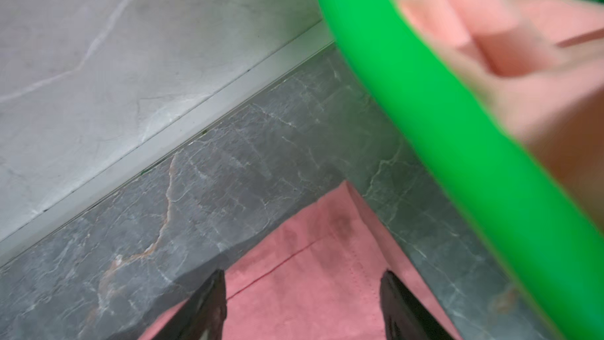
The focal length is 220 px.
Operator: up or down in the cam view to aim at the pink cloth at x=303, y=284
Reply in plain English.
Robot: Down.
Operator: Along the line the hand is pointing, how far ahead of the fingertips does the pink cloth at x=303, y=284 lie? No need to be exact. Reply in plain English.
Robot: Estimated 2 cm.
